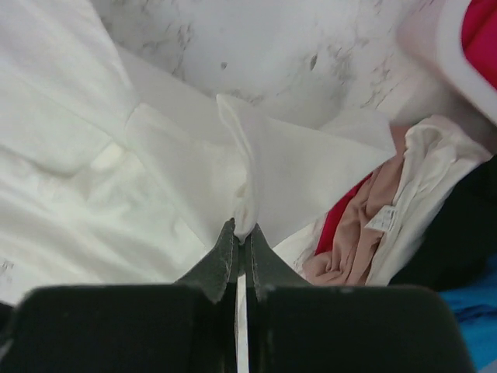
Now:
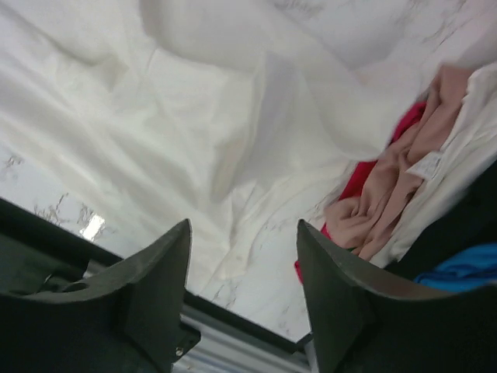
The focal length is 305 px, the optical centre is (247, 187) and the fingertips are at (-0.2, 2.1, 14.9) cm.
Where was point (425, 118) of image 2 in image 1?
[375, 174]
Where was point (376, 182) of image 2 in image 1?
[342, 237]
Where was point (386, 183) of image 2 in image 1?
[351, 238]
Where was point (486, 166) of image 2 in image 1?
[434, 214]
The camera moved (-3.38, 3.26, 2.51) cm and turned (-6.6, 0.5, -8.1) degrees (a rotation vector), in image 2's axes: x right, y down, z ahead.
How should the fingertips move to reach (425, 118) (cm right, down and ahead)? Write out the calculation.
Same point in image 1: (375, 174)
Lens distortion: small
Corrected for the turn = (375, 174) rotated by (6.6, -0.5, 8.1) degrees = (376, 157)
Shift in x = 376 - 425 = -49 px
Pixels from centre = 376 - 247 = 129 px
Depth = (focal length · move right - pixels from centre · move ahead) / shift = (305 · (-3.38) - 129 · 2.51) / (-49) = (-1030.9 - 323.79) / (-49) = -1354.69 / (-49) = 27.6 cm
Right of the camera ≈ 16.4 cm
Down from the camera ≈ -6.3 cm
From the fingertips = (right, down, depth) - fingertips = (16.4, -6.3, 27.6) - (-0.2, 2.1, 14.9) = (16.6, -8.4, 12.7) cm
Between the fingers? no
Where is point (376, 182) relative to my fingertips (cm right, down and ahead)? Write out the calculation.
Same point in image 1: (342, 237)
Lens distortion: small
Corrected for the turn = (342, 237) rotated by (6.6, -0.5, 8.1) degrees = (332, 214)
Shift in x = 332 - 376 = -44 px
Pixels from centre = 332 - 247 = 85 px
Depth = (focal length · move right - pixels from centre · move ahead) / shift = (305 · (-3.38) - 85 · 2.51) / (-44) = (-1030.9 - 213.35) / (-44) = -1244.25 / (-44) = 28.3 cm
Right of the camera = (x - centre x) · depth / focal length = (376 - 247) · 28.3 / 305 = 12.0 cm
Down from the camera = (y - centre y) · depth / focal length = (182 - 187) · 28.3 / 305 = -0.5 cm
From the fingertips = (right, down, depth) - fingertips = (12.0, -0.5, 28.3) - (-0.2, 2.1, 14.9) = (12.2, -2.6, 13.4) cm
Between the fingers? no
